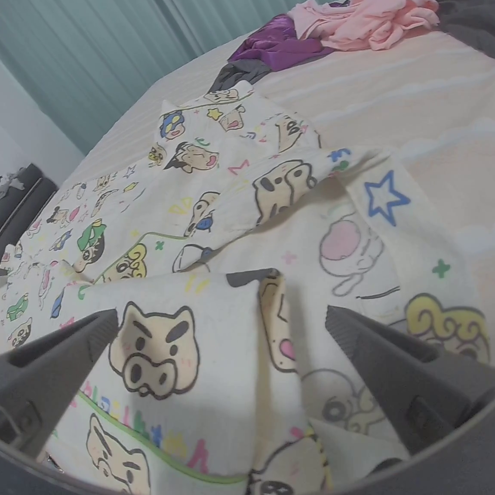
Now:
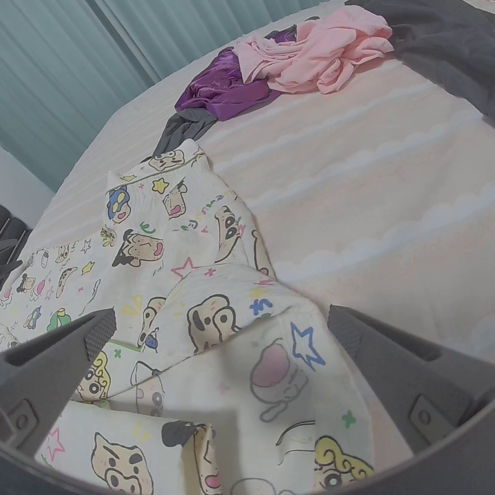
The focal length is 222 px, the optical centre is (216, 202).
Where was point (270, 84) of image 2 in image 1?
[323, 42]
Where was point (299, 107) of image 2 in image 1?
[351, 59]
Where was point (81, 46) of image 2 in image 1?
[128, 15]
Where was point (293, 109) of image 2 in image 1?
[346, 60]
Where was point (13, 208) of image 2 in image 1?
[45, 169]
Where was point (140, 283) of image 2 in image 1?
[190, 188]
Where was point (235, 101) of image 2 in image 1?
[289, 51]
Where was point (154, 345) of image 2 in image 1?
[207, 226]
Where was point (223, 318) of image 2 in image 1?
[297, 173]
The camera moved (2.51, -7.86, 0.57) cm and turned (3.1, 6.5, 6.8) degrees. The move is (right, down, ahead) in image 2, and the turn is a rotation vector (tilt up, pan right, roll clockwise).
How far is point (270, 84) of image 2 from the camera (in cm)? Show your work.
Same point in image 1: (323, 42)
Lens distortion: too large to triangulate
Depth by eye ≈ 32.4 cm
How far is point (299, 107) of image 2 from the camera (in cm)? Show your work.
Same point in image 1: (351, 59)
Lens distortion: too large to triangulate
Depth by eye ≈ 27.0 cm
